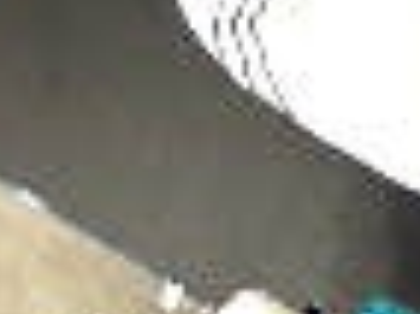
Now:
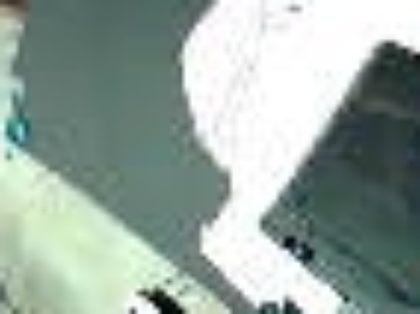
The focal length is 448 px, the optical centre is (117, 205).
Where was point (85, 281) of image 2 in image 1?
out of view
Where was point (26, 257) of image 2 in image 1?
out of view
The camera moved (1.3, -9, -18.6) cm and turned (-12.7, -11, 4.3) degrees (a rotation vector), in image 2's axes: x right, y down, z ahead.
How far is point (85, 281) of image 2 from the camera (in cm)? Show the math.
Same point in image 1: out of view, so can't triangulate
Depth by eye ≈ 182.3 cm
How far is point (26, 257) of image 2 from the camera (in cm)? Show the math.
Same point in image 1: out of view, so can't triangulate
Depth by eye ≈ 217.8 cm
